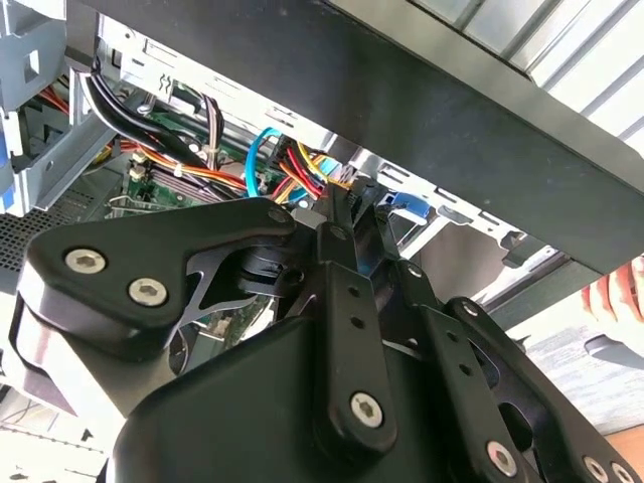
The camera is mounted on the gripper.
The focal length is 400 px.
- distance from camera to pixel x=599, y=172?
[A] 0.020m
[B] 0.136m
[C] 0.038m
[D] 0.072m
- B
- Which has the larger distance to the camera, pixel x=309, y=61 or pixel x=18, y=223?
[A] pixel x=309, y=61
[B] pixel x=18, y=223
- B
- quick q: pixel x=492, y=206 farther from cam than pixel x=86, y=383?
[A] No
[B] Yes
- B
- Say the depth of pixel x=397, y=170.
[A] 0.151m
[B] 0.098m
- A
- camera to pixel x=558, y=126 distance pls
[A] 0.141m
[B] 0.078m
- A
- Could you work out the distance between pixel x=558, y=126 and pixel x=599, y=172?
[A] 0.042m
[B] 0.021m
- B
